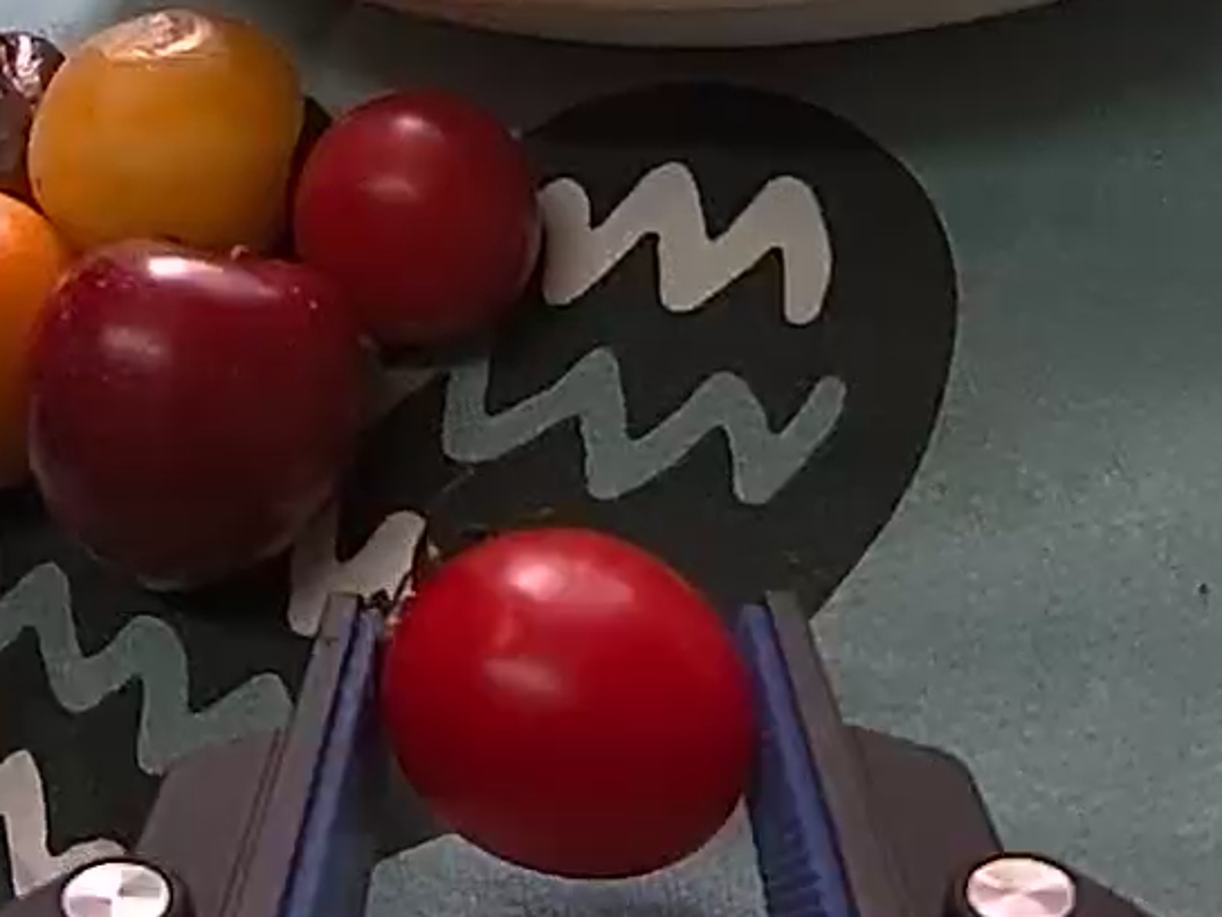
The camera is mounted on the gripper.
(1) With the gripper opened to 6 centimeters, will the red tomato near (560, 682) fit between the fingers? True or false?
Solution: True.
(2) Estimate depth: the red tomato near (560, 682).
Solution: 10.3 centimeters.
